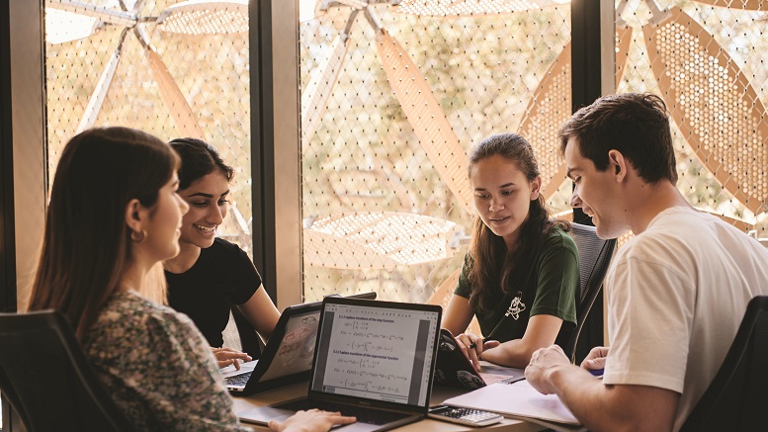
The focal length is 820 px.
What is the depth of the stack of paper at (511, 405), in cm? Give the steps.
Edge pixels: (443, 403), (580, 424)
Real size ≈ 30.6 cm
Apparent size = √((580 - 443)² + (424 - 403)²) = 139 px
Depth = focal length × real size / apparent size = 820 × 30.6 / 139 = 180.5 cm
